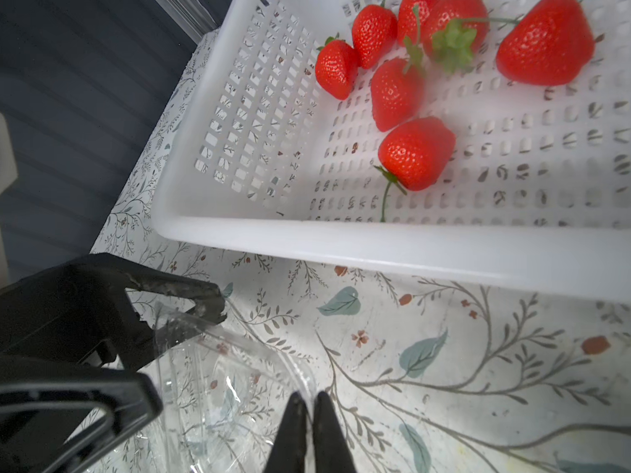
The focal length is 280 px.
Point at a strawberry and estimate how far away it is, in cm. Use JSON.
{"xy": [545, 53], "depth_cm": 13.9}
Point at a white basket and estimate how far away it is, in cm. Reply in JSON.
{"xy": [606, 151], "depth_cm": 14.1}
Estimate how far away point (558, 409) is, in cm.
12.3
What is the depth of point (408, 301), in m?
0.17
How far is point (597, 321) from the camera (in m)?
0.13
